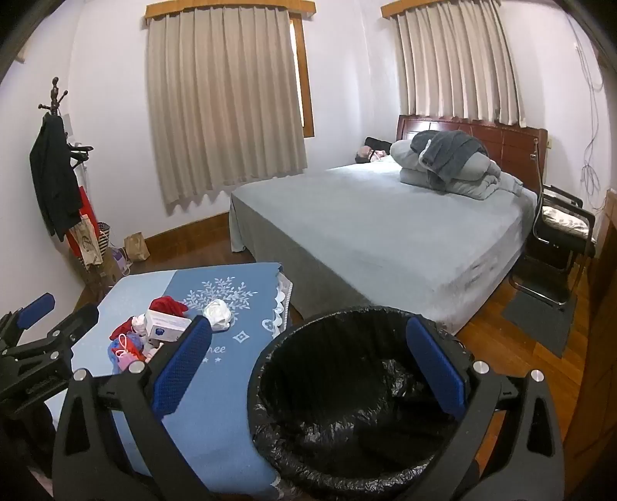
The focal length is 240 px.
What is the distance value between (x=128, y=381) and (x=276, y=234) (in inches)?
41.72

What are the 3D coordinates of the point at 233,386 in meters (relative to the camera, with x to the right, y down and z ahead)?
(-0.122, 0.213, 0.319)

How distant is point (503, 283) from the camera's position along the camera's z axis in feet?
3.60

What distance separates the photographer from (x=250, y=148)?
2113mm

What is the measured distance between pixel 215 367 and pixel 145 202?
2160mm

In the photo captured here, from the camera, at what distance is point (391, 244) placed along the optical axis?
2.453ft

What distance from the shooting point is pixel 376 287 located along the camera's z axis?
1.983 feet

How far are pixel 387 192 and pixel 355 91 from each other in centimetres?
208.1

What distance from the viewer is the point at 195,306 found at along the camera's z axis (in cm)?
50.1

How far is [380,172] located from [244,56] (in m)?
1.77

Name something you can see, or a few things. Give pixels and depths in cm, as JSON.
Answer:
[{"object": "crinkly black-lined round bin", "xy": [347, 405], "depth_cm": 39.3}]

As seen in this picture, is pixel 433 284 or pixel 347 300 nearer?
pixel 433 284

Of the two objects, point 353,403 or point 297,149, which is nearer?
point 353,403

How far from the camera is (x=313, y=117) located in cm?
239.6

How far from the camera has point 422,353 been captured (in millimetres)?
96

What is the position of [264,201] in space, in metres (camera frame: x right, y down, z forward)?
(-0.265, -0.304, 1.352)

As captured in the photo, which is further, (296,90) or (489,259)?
(296,90)

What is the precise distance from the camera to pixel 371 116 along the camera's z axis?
273.9 cm
